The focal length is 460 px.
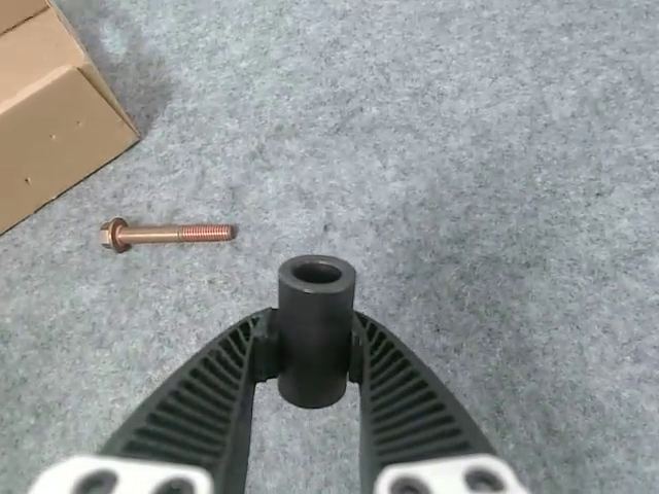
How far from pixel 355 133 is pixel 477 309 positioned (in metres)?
0.129

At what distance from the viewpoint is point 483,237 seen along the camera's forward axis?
248 mm

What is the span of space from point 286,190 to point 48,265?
0.150m

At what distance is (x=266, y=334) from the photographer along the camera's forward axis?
0.375ft

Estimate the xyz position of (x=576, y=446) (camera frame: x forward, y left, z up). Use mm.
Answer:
(203, -103, -87)

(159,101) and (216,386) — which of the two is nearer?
(216,386)

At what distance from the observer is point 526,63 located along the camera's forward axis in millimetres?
290

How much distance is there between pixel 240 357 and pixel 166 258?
0.183 m

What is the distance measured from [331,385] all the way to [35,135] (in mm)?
241

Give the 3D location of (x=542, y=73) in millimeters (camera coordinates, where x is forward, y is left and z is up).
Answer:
(285, -124, 106)

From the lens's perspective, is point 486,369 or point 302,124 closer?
point 486,369

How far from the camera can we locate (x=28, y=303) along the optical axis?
27.2 centimetres

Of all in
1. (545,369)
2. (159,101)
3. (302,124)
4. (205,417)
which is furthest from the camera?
(159,101)

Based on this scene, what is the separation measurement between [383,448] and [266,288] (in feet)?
0.585

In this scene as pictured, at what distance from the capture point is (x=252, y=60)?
325 mm

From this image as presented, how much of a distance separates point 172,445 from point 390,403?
0.042 meters

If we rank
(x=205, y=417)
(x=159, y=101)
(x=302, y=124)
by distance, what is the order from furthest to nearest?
1. (x=159, y=101)
2. (x=302, y=124)
3. (x=205, y=417)

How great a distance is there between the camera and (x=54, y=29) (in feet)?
1.217

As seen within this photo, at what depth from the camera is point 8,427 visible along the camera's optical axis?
244 millimetres

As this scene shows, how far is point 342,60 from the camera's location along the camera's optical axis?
0.313 metres

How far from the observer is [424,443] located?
83 millimetres

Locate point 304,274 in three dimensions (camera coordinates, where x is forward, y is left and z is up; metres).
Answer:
(0.122, 0.009, -0.007)

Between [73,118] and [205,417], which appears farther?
[73,118]
